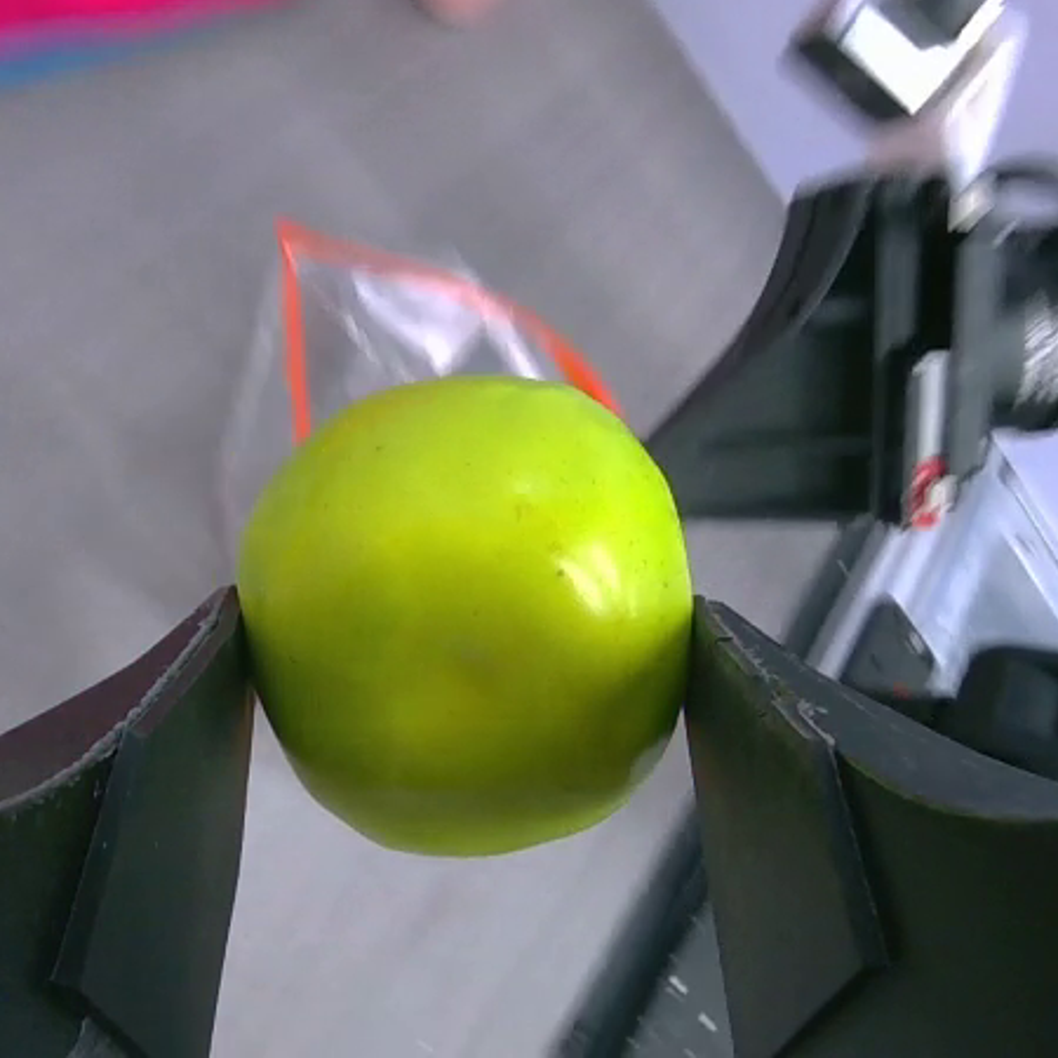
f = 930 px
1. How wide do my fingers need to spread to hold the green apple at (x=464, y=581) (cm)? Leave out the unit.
6.1
